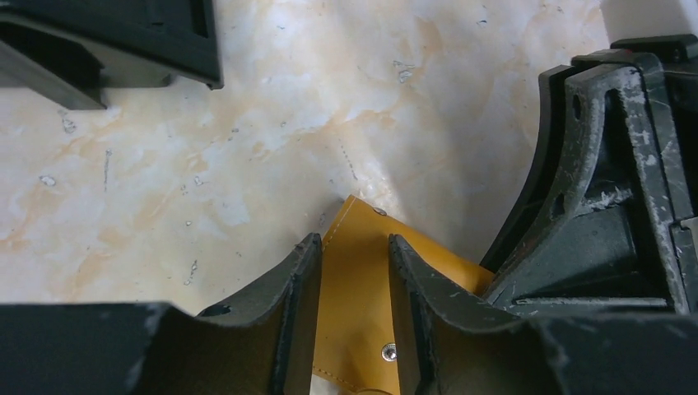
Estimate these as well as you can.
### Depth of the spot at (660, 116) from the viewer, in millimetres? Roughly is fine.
96 mm

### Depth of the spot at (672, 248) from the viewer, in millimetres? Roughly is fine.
109 mm

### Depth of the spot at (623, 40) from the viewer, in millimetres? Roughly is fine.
120 mm

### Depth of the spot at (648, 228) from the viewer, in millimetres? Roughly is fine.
110 mm

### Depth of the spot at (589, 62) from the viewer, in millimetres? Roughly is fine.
120 mm

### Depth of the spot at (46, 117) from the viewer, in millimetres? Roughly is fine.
147 mm

